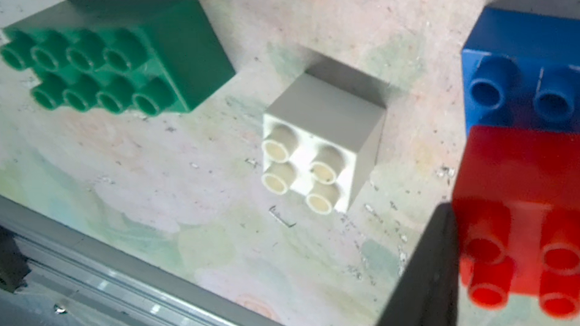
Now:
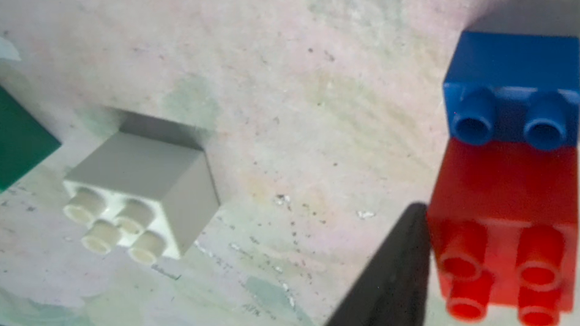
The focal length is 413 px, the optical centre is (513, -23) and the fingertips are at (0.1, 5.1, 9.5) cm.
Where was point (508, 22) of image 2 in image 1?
out of view
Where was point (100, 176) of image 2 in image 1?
[298, 116]
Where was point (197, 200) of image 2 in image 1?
[370, 157]
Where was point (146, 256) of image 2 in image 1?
[324, 204]
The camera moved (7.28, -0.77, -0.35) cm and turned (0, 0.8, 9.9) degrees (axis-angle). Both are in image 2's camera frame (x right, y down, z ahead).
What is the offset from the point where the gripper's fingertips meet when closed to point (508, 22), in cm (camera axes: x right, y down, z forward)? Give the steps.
Match in image 1: out of view, so can't triangulate
Depth by eye: about 10.8 cm
Right of the camera = (x - centre x) * depth / focal length = (508 - 513) * 10.8 / 413 = -0.1 cm
Down from the camera = (y - centre y) * depth / focal length = (22 - (-23)) * 10.8 / 413 = 1.2 cm
Offset = (right, down, depth) - fingertips = (-0.1, 1.2, 10.8) - (0.1, 5.1, 9.5) = (-0.2, -3.9, 1.3) cm
Would closing now pinch that exact spot? no
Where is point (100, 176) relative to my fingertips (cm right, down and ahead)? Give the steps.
Match in image 1: (298, 116)
Lens distortion: small
With the camera's turn undone = (298, 116) rotated by (0, -0.8, -9.9) degrees = (318, 153)
Disparity in x = 318 - 100 = 218 px
Pixels from centre = 318 - 513 = -195 px
Depth = (focal length * move right - pixels from centre * move ahead) / disparity = (413 * 7.28 - (-195) * (-0.35)) / 218 = (3006.64 - 68.25) / 218 = 2938.39 / 218 = 13.5 cm
Right of the camera: about -13.6 cm
Down from the camera: about 6.1 cm
Offset = (right, down, depth) - fingertips = (-13.6, 6.1, 13.5) - (0.1, 5.1, 9.5) = (-13.7, 1.0, 4.0) cm
Would closing now pinch that exact spot? no
